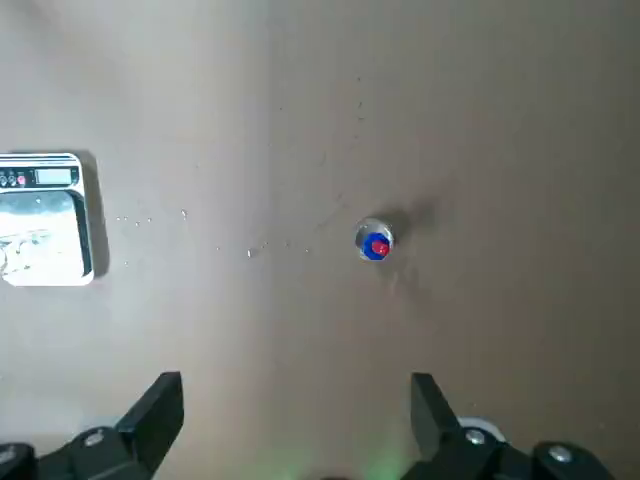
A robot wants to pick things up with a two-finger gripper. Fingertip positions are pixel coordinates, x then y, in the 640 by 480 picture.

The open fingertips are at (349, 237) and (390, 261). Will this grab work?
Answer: Yes

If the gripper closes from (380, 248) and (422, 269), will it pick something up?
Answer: No

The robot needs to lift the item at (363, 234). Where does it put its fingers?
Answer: [[354, 229], [396, 251]]

